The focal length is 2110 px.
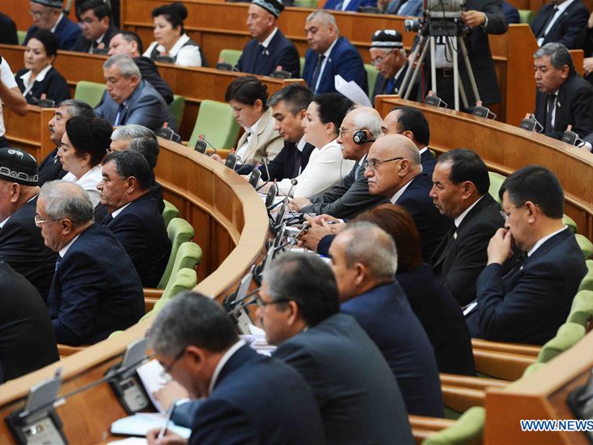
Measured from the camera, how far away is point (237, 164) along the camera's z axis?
10.1 m

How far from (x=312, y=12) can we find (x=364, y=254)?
33.1ft

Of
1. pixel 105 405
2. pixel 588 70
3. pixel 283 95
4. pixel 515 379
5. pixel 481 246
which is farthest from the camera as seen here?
pixel 588 70

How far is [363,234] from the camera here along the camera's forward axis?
4.78m

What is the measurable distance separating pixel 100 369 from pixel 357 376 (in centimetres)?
58

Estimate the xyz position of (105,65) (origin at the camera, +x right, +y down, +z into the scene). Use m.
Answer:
(-1.08, -0.89, 11.86)

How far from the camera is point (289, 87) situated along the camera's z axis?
10.0 metres

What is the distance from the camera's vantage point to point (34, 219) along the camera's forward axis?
7577 mm

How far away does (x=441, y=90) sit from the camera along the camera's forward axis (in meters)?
11.5

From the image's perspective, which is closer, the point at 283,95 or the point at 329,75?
the point at 283,95

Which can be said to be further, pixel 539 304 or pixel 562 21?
pixel 562 21

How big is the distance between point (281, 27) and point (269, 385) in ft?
38.8

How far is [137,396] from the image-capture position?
438 centimetres

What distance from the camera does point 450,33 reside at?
10.7 m

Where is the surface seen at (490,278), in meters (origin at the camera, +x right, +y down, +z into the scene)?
(0.57, 0.17, 6.22)

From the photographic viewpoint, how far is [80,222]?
22.2 ft

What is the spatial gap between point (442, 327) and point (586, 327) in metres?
0.37

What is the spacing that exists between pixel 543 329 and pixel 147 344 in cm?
185

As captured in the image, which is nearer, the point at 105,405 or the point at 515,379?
the point at 105,405

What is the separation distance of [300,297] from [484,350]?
1.79 m

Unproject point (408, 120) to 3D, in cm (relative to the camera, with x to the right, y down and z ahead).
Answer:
(46, -42, 859)

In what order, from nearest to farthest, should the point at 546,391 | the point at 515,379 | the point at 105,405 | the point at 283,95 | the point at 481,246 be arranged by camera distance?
the point at 546,391
the point at 105,405
the point at 515,379
the point at 481,246
the point at 283,95

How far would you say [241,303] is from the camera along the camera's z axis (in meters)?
5.11
